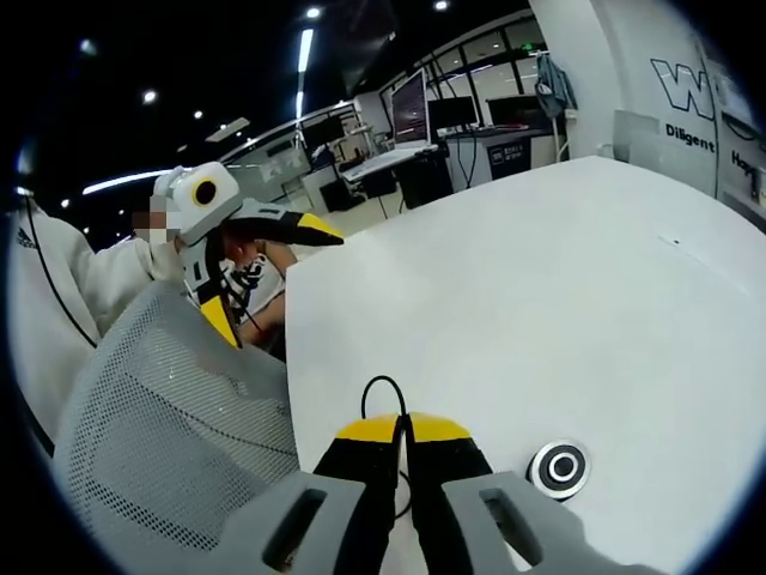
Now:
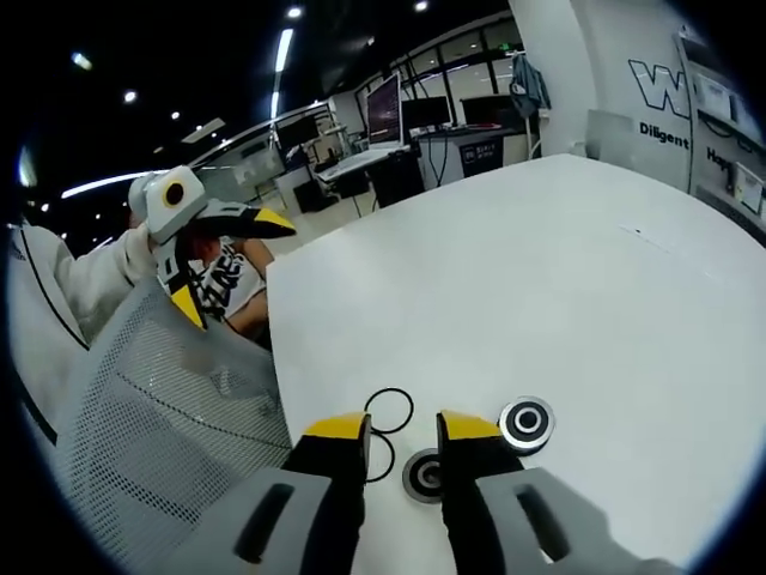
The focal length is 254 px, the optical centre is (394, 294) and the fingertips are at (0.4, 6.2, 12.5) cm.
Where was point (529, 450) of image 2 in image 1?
[559, 498]
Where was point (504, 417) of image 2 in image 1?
[538, 462]
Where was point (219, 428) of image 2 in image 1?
[232, 435]
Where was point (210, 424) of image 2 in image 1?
[222, 431]
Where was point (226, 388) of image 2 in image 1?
[245, 390]
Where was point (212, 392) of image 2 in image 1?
[228, 394]
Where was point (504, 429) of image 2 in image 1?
[535, 475]
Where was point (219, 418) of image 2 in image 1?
[233, 424]
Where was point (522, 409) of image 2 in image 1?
[558, 453]
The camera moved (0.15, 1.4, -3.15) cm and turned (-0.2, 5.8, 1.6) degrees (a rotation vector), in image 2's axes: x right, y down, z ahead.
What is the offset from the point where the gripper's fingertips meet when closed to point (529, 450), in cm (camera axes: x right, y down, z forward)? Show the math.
Same point in image 1: (559, 498)
Lens distortion: too large to triangulate
Estimated depth ≈ 13.0 cm
Right of the camera ≈ 9.1 cm
Down from the camera ≈ 10.6 cm
From the fingertips = (right, down, depth) − fingertips = (9.1, 10.6, 13.0) − (0.4, 6.2, 12.5) = (8.7, 4.4, 0.5) cm
Would closing now pinch that exact spot? no
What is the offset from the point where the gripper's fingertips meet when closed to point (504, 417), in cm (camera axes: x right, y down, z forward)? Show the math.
Same point in image 1: (538, 462)
Lens distortion: too large to triangulate
Estimated depth ≈ 15.3 cm
Right of the camera ≈ 7.8 cm
Down from the camera ≈ 8.8 cm
From the fingertips = (right, down, depth) − fingertips = (7.8, 8.8, 15.3) − (0.4, 6.2, 12.5) = (7.4, 2.6, 2.8) cm
Would closing now pinch that exact spot? no
